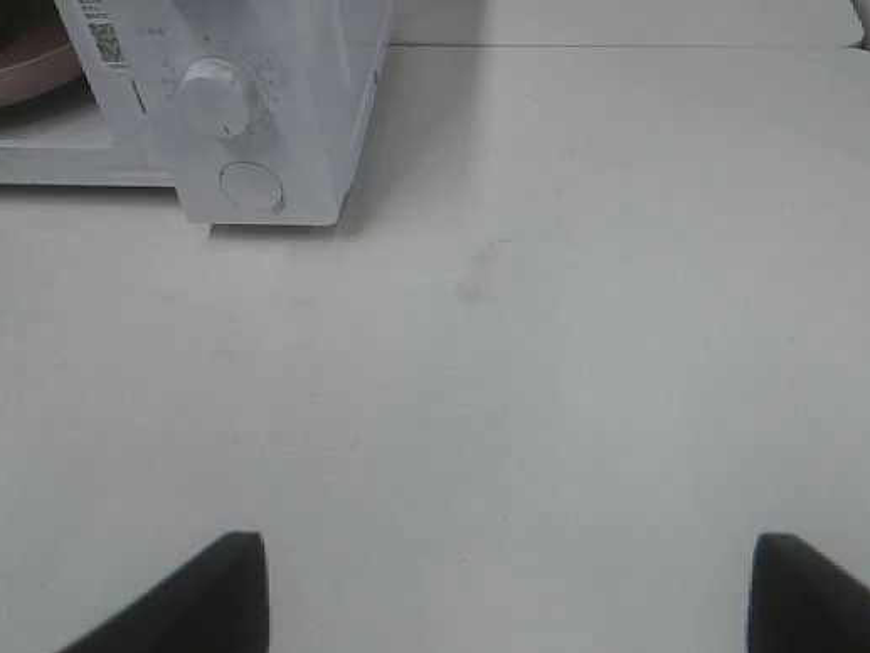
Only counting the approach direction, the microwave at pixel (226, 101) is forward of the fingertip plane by 36 centimetres.
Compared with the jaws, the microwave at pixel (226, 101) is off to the left.
